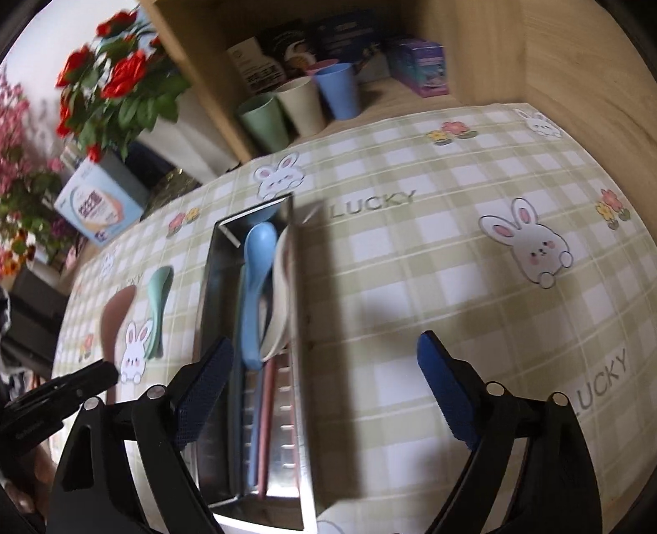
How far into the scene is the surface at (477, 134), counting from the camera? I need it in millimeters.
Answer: I'd say 279 mm.
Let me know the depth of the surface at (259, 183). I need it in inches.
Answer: Roughly 14 in from the viewpoint.
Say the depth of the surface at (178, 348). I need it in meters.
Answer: Maybe 0.24 m.
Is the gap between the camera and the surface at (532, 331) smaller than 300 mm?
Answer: yes
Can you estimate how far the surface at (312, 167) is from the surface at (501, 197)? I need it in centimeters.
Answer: Around 24 cm.
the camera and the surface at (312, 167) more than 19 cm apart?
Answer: yes
